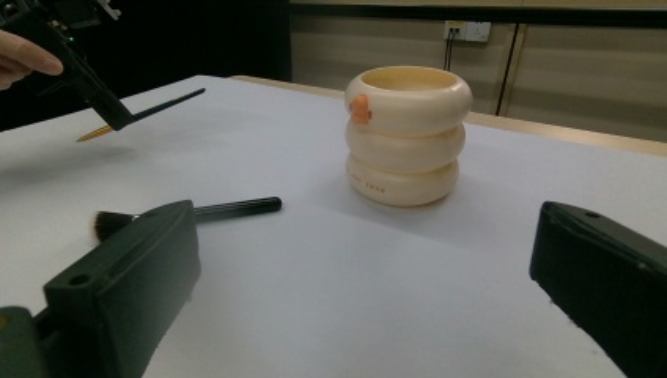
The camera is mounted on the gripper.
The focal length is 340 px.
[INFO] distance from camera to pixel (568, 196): 30.2 cm
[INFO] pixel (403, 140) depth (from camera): 25.8 cm
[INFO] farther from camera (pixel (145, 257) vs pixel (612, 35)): pixel (612, 35)
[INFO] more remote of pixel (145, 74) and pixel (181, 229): pixel (145, 74)
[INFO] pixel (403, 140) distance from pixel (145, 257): 21.8 cm
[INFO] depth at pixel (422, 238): 26.0 cm
